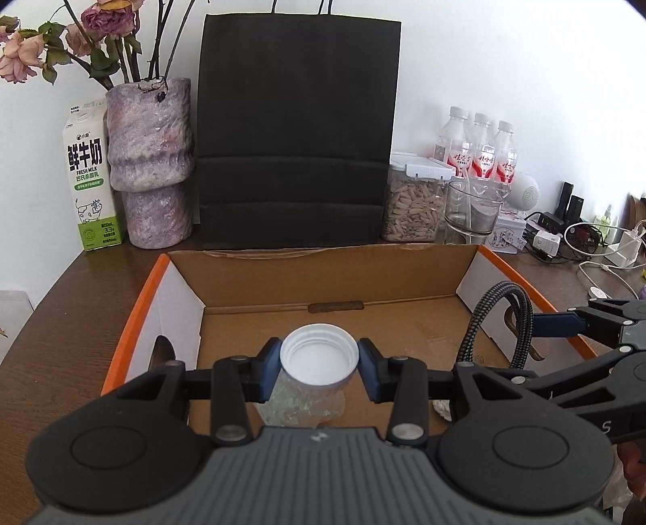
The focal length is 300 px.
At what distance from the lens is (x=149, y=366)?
167 millimetres

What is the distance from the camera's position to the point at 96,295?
0.982 feet

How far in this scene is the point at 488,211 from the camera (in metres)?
0.411

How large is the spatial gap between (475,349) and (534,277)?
245 millimetres

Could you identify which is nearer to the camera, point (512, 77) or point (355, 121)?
point (355, 121)

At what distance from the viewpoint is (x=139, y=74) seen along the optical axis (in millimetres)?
267

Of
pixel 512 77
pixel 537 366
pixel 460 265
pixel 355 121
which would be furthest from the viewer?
pixel 512 77

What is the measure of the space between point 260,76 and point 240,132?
0.077 meters

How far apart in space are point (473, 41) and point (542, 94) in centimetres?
22.1

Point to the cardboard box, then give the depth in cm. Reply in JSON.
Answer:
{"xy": [182, 291], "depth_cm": 25.2}

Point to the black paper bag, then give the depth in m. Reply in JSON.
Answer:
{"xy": [299, 133], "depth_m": 0.355}

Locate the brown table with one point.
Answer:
(61,307)

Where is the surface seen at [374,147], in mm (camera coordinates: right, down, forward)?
(72, -162, 371)

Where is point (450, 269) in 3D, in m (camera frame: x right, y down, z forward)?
(0.147, -0.001, 0.320)

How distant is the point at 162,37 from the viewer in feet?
1.037

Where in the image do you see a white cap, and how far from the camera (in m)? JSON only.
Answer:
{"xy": [319, 358], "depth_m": 0.139}

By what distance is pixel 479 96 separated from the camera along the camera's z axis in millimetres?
450

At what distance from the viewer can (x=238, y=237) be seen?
41.2cm

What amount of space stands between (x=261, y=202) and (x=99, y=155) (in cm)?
26.4

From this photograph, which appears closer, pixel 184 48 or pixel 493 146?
pixel 184 48

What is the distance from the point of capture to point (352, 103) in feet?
1.111
